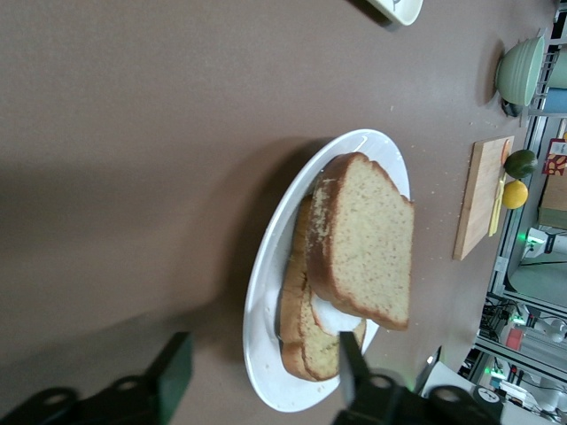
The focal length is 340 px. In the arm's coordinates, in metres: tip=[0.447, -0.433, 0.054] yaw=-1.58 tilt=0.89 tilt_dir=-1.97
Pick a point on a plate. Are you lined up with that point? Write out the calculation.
Plate: at (286, 393)
Where the gripper would land, going straight down: (194, 301)
Gap right in the picture: about 0.046 m
Gap up in the picture: about -0.095 m
Picture right, in the arm's axes = (cos(yaw), sin(yaw)) = (cos(-1.58), sin(-1.58)) = (-0.009, -1.000)
Picture up, in the arm's axes = (-sin(yaw), cos(yaw)) = (1.000, -0.009)
Move = gap right * picture right + gap up * picture up = 0.046 * (-0.009, -1.000) + (-0.095) * (1.000, -0.009) = (-0.095, -0.045) m
New position = tip + move = (0.447, -0.433) + (-0.095, -0.045) = (0.352, -0.478) m
Distance to move = sqrt((-0.095)^2 + (-0.045)^2) = 0.105 m
Lined up (within 0.02 m)? 0.105 >= 0.02, so no
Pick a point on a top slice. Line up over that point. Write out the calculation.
Top slice: at (361, 220)
Where the gripper would land, going straight down: (194, 301)
Gap right in the picture: about 0.097 m
Gap up in the picture: about 0.032 m
Picture right, in the arm's axes = (cos(yaw), sin(yaw)) = (cos(-1.58), sin(-1.58)) = (-0.009, -1.000)
Picture up, in the arm's axes = (-sin(yaw), cos(yaw)) = (1.000, -0.009)
Move = gap right * picture right + gap up * picture up = 0.097 * (-0.009, -1.000) + 0.032 * (1.000, -0.009) = (0.031, -0.097) m
New position = tip + move = (0.447, -0.433) + (0.031, -0.097) = (0.478, -0.530) m
Distance to move = sqrt(0.031^2 + (-0.097)^2) = 0.102 m
Lined up to begin with (within 0.02 m)? 0.102 >= 0.02, so no
